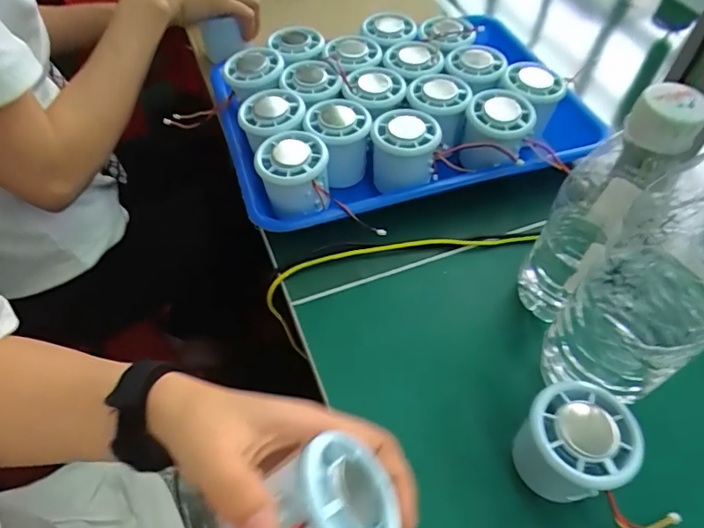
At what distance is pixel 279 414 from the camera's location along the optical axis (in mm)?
247

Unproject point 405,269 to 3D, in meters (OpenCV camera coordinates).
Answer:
(0.042, 0.005, 0.393)

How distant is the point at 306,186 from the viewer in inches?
14.83

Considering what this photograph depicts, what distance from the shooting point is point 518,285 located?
387 mm

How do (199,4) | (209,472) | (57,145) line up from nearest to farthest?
(209,472), (57,145), (199,4)

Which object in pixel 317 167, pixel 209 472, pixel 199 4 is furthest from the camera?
pixel 199 4

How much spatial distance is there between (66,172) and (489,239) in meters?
0.365

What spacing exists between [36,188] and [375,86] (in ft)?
0.992

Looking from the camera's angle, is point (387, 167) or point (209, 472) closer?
point (209, 472)

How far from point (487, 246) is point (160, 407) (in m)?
0.273

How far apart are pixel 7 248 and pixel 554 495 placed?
53.4 centimetres

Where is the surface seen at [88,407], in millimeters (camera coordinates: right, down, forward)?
(-150, 81, 283)

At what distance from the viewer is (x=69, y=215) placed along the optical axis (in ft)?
1.778

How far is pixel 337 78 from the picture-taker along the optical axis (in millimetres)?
436

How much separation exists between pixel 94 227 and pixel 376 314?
1.198ft

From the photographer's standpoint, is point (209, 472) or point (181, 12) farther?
point (181, 12)

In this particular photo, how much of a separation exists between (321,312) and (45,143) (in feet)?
0.873

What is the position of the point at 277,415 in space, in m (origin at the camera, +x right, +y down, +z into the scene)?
(-0.037, 0.075, 0.246)

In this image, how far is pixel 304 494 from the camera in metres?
0.198

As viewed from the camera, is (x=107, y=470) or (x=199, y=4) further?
(x=199, y=4)

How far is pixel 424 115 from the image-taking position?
0.420 metres

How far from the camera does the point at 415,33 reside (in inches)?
18.56

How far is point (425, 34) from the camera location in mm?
478
